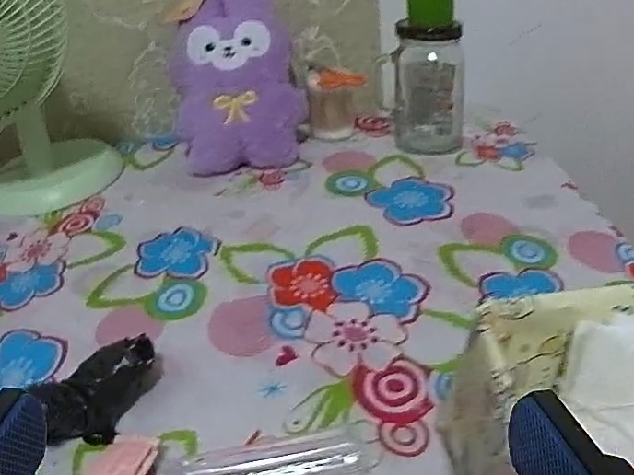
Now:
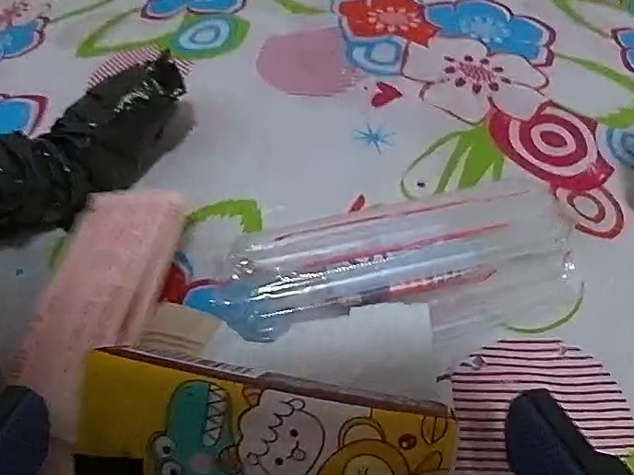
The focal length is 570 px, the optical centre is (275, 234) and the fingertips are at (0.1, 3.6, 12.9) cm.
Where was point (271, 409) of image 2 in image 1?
out of view
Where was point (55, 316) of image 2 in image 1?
out of view
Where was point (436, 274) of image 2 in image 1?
out of view
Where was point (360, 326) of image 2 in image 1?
out of view
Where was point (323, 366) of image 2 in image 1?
out of view
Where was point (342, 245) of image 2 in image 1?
[235, 465]
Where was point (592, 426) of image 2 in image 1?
out of view
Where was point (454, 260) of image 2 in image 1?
out of view
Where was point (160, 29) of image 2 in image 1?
[146, 288]
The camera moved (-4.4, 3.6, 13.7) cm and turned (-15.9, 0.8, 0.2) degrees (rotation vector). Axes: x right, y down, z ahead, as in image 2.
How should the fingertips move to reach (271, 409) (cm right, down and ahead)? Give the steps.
Same point in image 1: out of view, so can't triangulate
Estimated depth ≈ 10.0 cm
Right of the camera = (x − centre x) × depth / focal length = (271 − 275) × 10.0 / 570 = -0.1 cm
Down from the camera = (y − centre y) × depth / focal length = (409 − 234) × 10.0 / 570 = 3.1 cm
Offset = (right, down, depth) − fingertips = (-0.1, 3.1, 10.0) − (0.1, 3.6, 12.9) = (-0.2, -0.5, -2.9) cm
Between the fingers? maybe
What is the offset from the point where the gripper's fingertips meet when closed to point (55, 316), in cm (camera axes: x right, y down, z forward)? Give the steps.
Same point in image 1: out of view, so can't triangulate
Estimated depth ≈ 15.5 cm
Right of the camera ≈ -6.4 cm
Down from the camera ≈ 2.4 cm
Offset = (right, down, depth) − fingertips = (-6.4, 2.4, 15.5) − (0.1, 3.6, 12.9) = (-6.5, -1.2, 2.6) cm
Between the fingers? no
